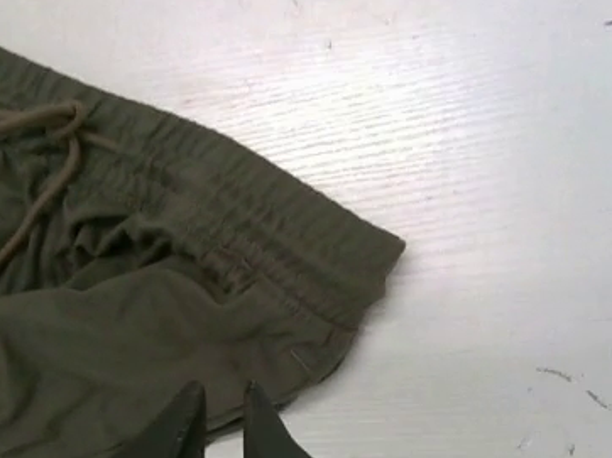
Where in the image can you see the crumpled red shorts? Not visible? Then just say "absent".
absent
